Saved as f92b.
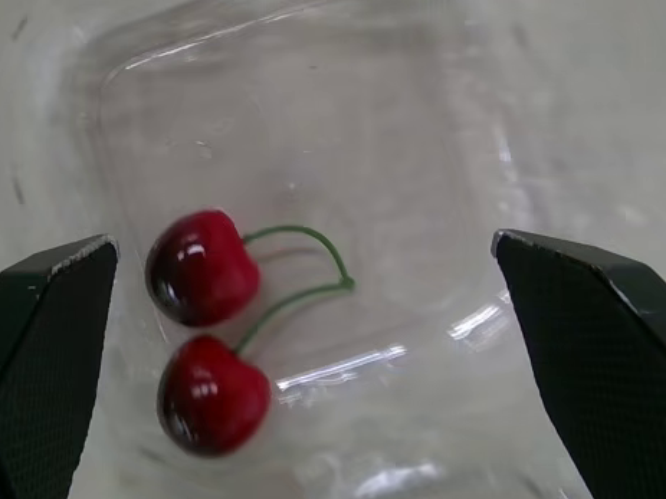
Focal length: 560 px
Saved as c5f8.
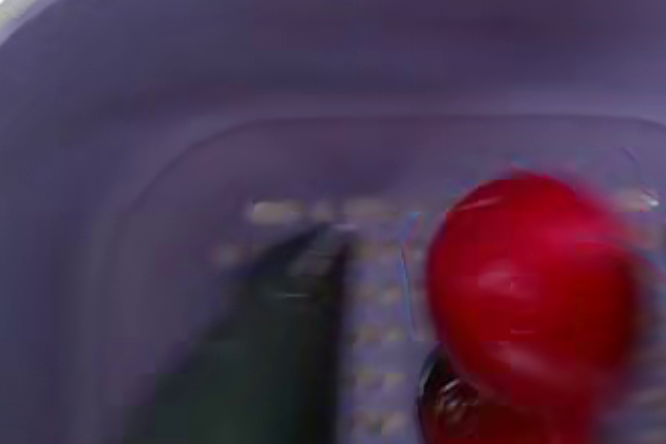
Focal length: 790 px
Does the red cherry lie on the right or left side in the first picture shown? Left
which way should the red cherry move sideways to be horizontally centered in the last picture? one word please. Left
